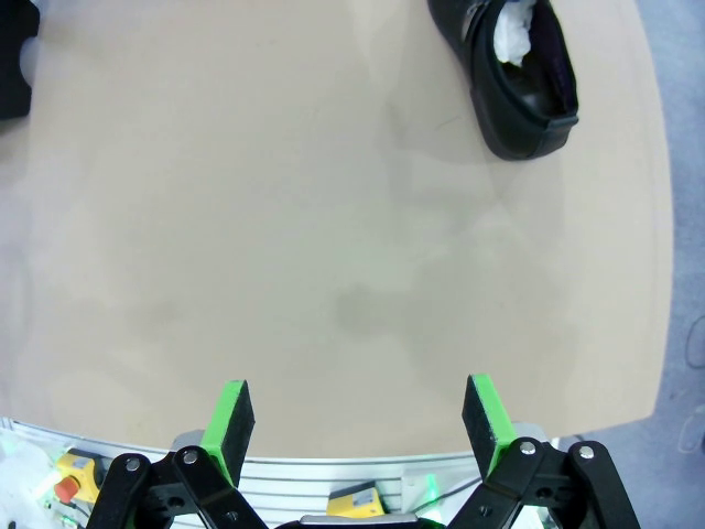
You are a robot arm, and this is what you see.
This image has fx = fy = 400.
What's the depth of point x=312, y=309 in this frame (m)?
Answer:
Around 0.360 m.
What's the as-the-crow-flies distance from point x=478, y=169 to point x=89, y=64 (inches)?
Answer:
About 17.2 in, straight-line.
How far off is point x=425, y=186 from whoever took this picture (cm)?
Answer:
I'd estimate 34.4 cm.
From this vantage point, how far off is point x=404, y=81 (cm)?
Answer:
Somewhere near 33.4 cm.
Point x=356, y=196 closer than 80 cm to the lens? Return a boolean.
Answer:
true
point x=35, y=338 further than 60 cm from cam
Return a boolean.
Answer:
false
